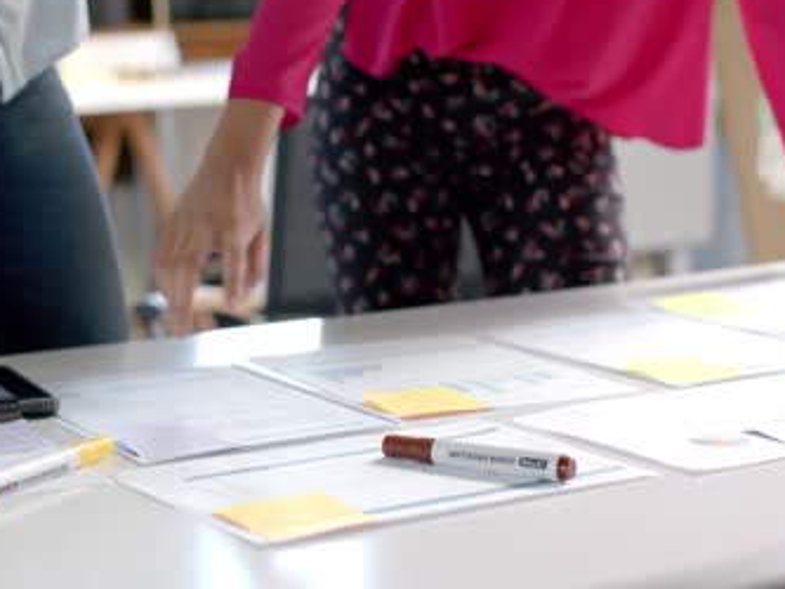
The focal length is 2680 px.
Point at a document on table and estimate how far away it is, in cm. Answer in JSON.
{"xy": [350, 481], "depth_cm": 172.6}
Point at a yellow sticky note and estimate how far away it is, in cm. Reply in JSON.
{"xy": [293, 517], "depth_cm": 164.6}
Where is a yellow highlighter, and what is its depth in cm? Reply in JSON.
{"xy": [38, 470], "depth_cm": 173.4}
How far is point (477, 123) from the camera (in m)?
2.44
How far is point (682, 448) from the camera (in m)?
1.79
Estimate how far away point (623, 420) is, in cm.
187.1
